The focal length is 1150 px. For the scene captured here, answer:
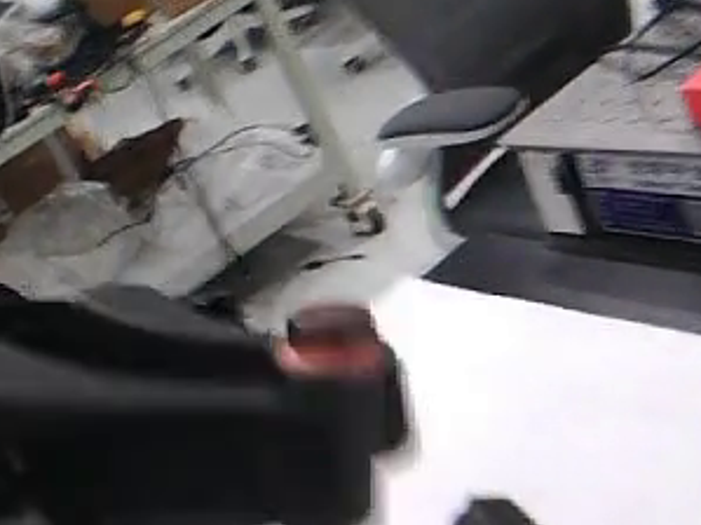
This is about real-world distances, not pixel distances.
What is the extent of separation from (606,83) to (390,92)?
2.50 m

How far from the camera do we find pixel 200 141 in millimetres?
3074

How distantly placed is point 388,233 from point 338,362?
7.838 ft

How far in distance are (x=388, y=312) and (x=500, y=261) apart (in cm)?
9.6

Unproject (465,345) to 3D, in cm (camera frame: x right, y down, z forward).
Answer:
(7.9, 5.8, 81.6)

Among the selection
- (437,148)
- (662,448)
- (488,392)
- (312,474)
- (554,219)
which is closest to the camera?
(312,474)

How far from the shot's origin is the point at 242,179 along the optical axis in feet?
9.15

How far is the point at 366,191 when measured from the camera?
2.76m

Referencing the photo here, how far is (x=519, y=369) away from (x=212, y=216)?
6.514ft

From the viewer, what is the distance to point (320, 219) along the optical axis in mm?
2841

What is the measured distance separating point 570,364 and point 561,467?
0.317 ft

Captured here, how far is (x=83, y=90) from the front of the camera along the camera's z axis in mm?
2450

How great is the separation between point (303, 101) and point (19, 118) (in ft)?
2.27

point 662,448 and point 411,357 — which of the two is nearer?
point 662,448

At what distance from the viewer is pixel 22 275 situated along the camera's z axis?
9.008ft

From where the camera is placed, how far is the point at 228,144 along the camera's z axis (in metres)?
2.95

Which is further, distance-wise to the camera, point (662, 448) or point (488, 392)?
point (488, 392)

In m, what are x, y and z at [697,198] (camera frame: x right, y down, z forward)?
(0.233, -0.044, 0.812)

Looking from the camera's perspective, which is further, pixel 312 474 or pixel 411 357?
pixel 411 357

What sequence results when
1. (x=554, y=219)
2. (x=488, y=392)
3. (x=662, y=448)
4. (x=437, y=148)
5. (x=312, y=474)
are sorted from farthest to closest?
(x=437, y=148) > (x=554, y=219) > (x=488, y=392) > (x=662, y=448) > (x=312, y=474)

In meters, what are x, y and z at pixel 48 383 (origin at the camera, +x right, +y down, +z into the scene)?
(-0.055, 0.022, 0.206)

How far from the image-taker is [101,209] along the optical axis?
2.85 m

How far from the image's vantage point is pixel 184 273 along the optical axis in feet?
8.43
